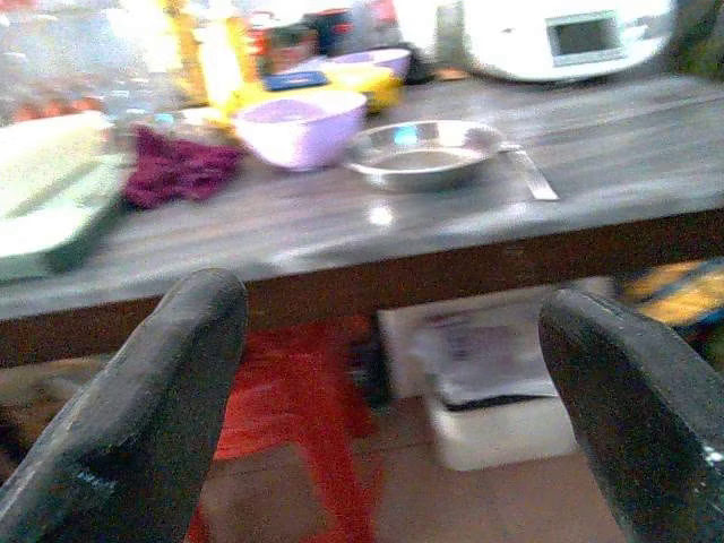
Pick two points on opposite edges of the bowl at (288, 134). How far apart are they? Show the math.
Actual span ≈ 12.5 cm
Endpoints: (247, 144), (363, 118)
Apparent span = √((363 - 247)² + (144 - 118)²) = 119 px
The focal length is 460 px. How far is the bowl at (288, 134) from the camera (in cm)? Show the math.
Distance = focal length × actual span / apparent span = 460 × 12.5 / 119 = 48.3 cm
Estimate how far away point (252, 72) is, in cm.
72.8
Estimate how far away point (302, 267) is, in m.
0.36
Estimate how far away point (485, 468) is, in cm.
94.8
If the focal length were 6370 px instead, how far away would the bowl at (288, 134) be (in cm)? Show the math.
Distance = focal length × actual span / apparent span = 6370 × 12.5 / 119 = 669.1 cm
